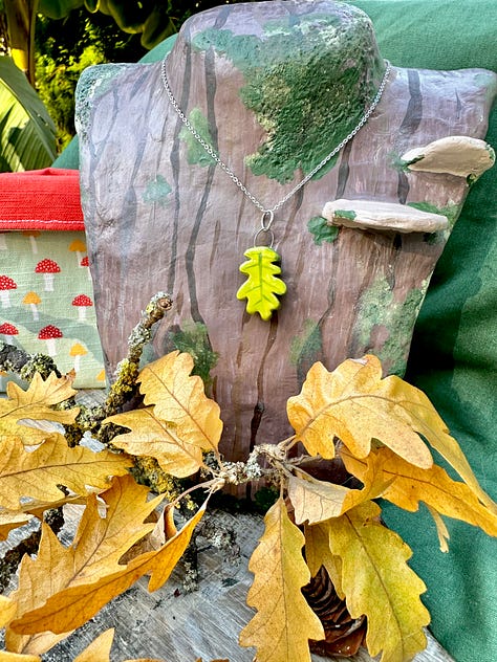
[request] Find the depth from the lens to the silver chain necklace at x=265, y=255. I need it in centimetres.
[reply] 36.6 cm.
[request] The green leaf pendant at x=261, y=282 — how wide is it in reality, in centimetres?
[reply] 1.9 cm.
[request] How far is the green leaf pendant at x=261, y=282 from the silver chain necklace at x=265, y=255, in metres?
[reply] 0.012 m.
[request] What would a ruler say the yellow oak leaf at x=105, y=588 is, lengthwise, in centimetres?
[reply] 7.5 cm.
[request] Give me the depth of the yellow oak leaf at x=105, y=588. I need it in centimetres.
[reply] 27.9 cm.
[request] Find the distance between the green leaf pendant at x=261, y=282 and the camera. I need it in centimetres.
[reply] 36.7 cm.
